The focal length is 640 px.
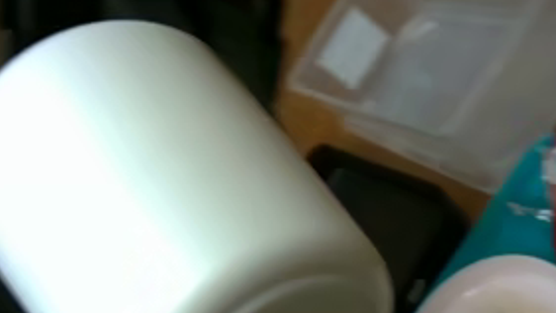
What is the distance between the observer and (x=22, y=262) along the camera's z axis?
0.129 metres

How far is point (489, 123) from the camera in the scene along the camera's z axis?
20.20 inches

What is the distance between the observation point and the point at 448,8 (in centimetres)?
75.2

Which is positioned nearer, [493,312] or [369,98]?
[493,312]

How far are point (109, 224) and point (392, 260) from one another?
0.531 metres

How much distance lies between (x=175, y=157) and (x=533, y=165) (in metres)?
0.477

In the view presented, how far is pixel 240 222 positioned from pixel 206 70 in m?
0.048

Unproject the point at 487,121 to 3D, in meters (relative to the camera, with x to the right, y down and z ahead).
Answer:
(0.173, -0.029, 0.514)

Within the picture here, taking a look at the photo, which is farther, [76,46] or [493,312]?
[493,312]

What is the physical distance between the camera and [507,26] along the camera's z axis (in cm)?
67.3

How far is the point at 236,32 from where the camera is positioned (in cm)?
22.1

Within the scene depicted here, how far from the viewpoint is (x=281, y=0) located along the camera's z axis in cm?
25.9

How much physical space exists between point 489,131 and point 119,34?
423mm

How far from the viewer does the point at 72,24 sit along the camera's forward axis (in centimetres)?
21.1

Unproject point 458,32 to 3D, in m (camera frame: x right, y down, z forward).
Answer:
(0.210, -0.144, 0.740)

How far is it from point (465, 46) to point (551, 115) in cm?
18.6

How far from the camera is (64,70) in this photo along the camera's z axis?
5.53 inches

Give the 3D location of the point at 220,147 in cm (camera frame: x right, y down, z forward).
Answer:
(-1.0, -0.1, 12.6)

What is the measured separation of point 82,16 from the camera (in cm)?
21.1

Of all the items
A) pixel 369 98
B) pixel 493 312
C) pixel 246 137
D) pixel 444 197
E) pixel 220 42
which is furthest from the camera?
pixel 369 98

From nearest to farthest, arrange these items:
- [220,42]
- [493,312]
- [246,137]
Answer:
1. [246,137]
2. [220,42]
3. [493,312]

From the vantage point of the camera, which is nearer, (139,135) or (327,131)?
(139,135)

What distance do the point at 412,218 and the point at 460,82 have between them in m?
0.167
